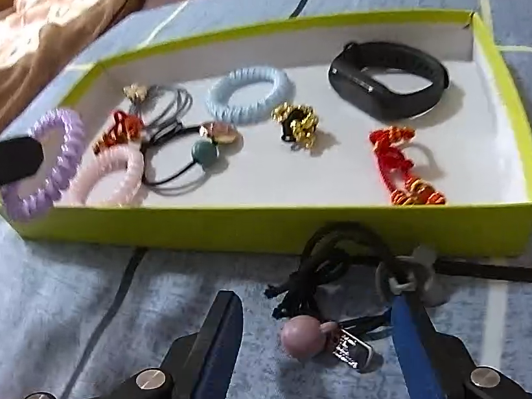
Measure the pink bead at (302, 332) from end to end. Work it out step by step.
Actual size ≈ 1.5 cm
Edge pixels: (286, 322), (324, 347)
Size in pixels = sqrt((324 - 286)^2 + (347 - 322)^2) = 45 px
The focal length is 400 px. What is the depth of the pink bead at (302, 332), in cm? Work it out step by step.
Distance from the camera = focal length * actual size / size in pixels = 400 * 1.5 / 45 = 13.3 cm
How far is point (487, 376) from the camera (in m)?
0.074
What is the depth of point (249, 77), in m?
0.247
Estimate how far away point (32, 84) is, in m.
0.529
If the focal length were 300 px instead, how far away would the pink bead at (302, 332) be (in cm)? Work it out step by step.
Distance from the camera = focal length * actual size / size in pixels = 300 * 1.5 / 45 = 10.0 cm
